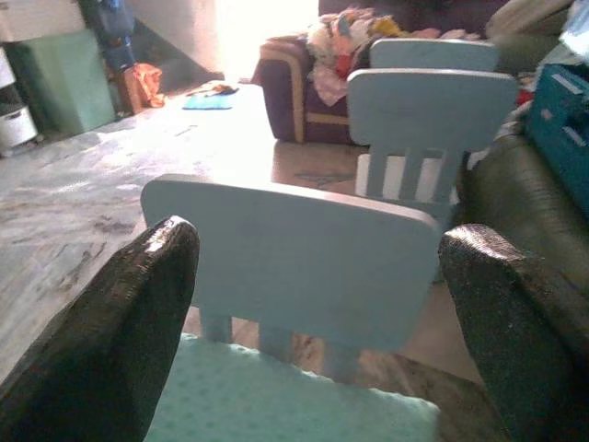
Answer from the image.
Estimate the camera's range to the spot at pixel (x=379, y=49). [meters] I'd say 1.162 m.
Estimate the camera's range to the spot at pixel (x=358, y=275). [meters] The camera is 0.433 m from the spot at pixel (x=358, y=275).
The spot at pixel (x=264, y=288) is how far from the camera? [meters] 0.481 m or so.
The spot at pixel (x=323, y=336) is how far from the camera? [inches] About 19.1 in from the camera.
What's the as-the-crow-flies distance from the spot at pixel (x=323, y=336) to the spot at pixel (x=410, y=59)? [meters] About 0.967 m, straight-line.
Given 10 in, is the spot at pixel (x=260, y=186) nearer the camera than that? No.
